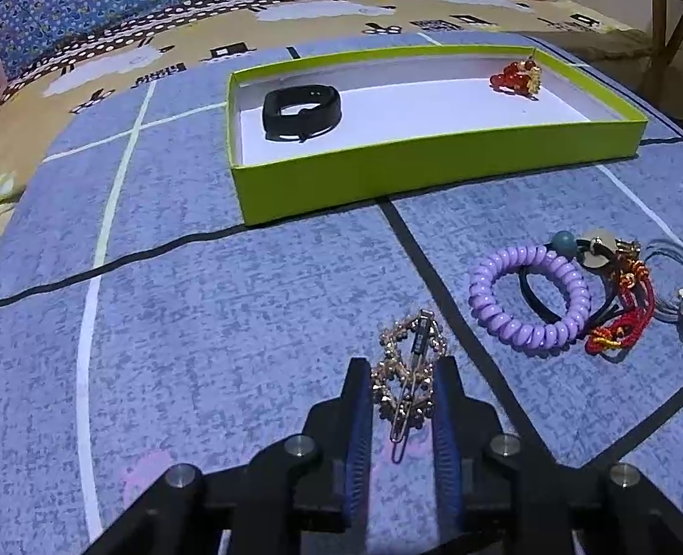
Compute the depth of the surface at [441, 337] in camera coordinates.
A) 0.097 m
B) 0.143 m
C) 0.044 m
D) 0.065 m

B

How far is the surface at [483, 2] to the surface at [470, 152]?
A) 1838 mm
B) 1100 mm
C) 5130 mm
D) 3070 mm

B

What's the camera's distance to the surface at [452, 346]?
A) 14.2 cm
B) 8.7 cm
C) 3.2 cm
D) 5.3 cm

A

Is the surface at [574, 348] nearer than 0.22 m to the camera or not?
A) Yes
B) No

A

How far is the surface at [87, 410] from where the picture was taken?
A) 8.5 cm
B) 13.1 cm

B

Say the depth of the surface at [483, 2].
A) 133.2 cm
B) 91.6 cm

B

